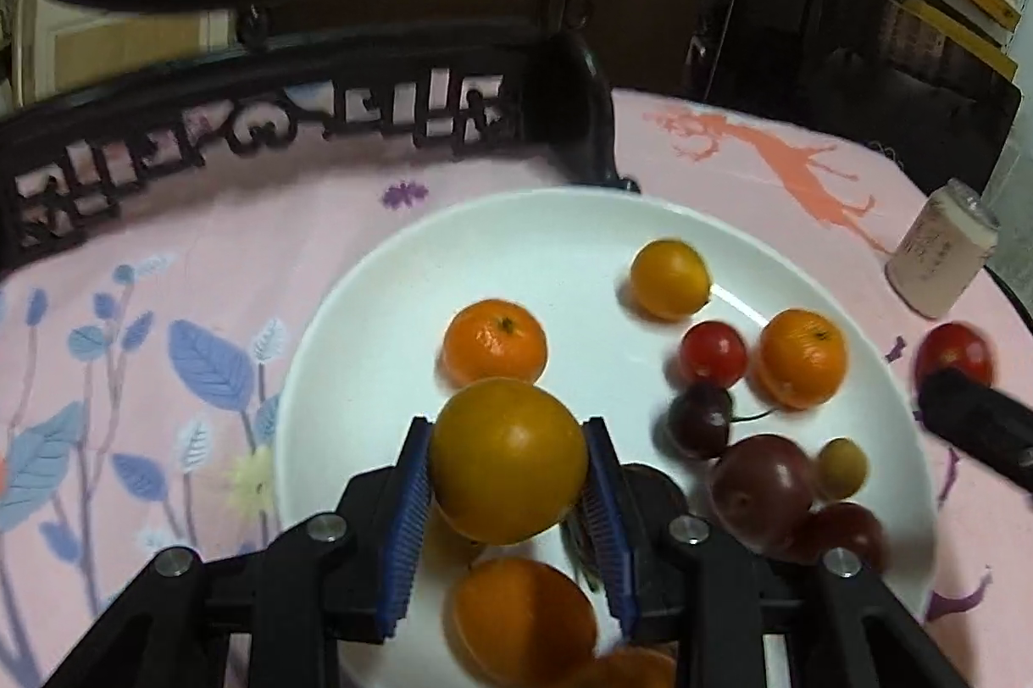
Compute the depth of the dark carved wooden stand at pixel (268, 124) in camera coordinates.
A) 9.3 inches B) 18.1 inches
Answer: A
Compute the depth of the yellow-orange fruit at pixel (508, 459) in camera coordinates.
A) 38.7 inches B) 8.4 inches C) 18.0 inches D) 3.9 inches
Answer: D
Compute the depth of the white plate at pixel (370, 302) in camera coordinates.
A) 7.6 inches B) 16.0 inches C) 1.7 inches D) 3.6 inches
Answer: A
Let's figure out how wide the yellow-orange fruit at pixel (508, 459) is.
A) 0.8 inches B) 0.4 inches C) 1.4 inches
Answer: C
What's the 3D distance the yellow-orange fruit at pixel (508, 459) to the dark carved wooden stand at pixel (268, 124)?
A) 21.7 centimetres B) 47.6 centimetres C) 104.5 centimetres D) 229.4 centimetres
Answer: A
